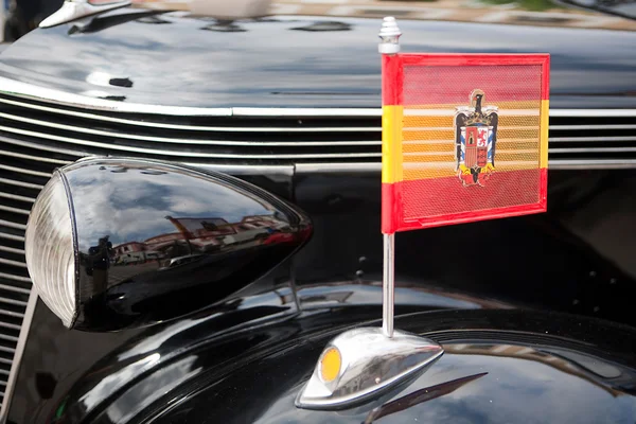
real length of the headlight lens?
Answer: 0.20 m
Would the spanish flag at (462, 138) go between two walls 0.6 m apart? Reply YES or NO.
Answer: YES
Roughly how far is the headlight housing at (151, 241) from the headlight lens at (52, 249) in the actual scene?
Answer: 0.13 m
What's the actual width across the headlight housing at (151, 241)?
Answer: 0.22 m
